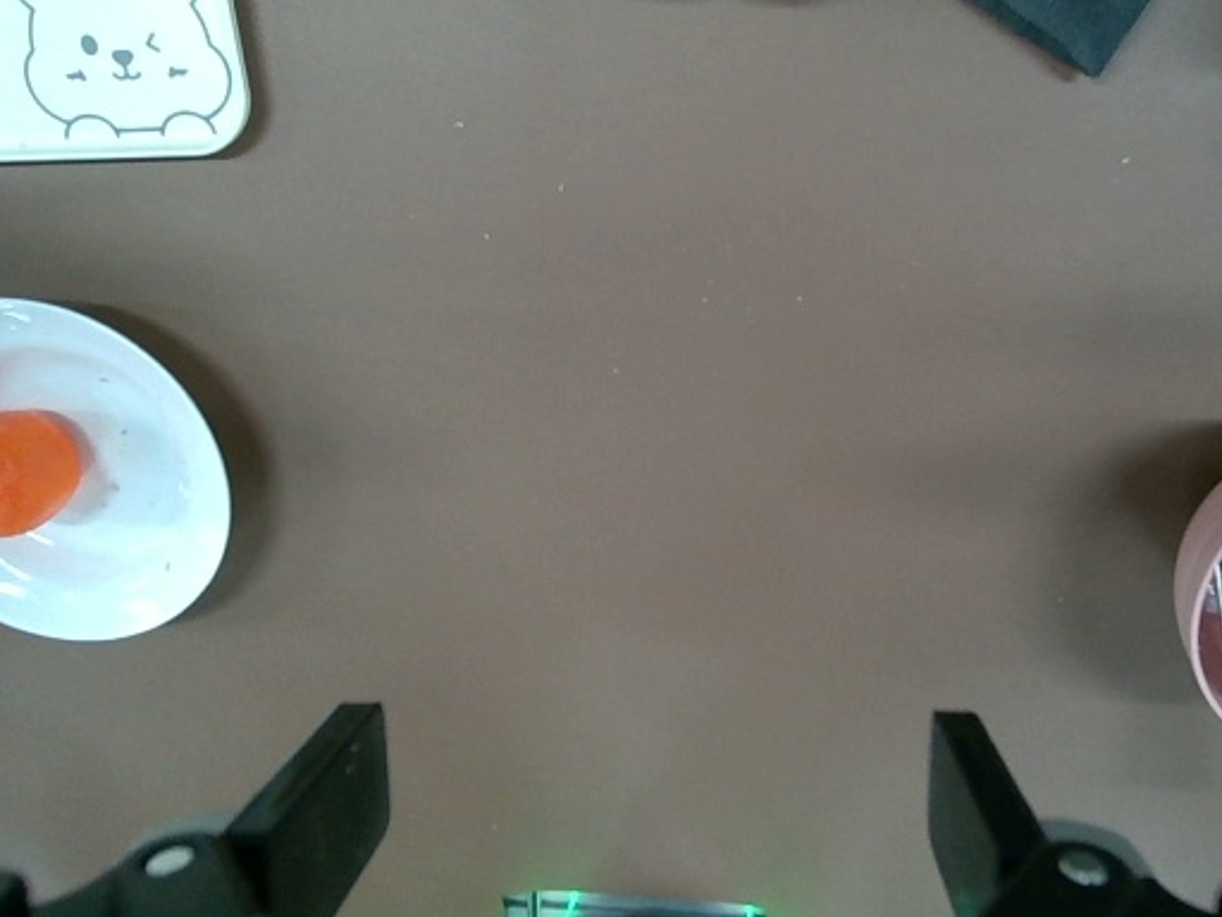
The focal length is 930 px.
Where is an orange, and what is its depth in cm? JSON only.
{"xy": [10, 471], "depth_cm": 52.9}
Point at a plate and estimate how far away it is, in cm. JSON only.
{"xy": [137, 562], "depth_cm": 59.1}
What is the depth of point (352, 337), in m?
0.56
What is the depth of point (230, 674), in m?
0.64
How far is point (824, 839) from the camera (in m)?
0.67
